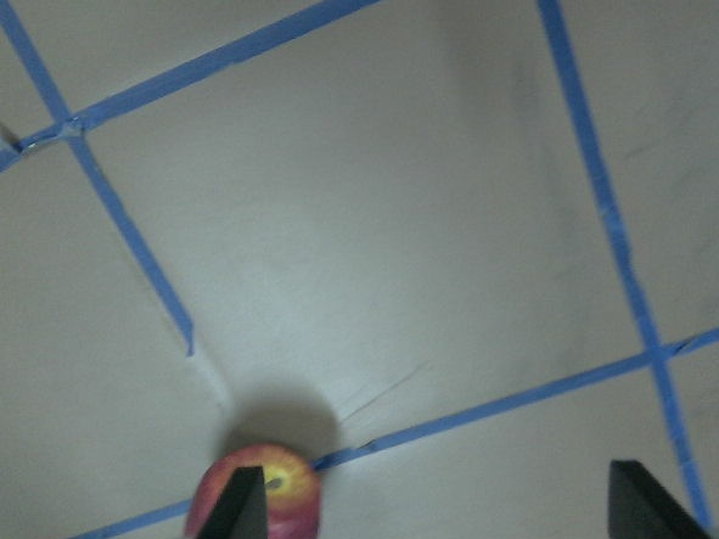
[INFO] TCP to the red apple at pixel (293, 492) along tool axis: 15 centimeters
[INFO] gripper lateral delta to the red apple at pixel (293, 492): 7 centimeters left
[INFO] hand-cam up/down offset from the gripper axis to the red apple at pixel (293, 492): 8 centimeters down
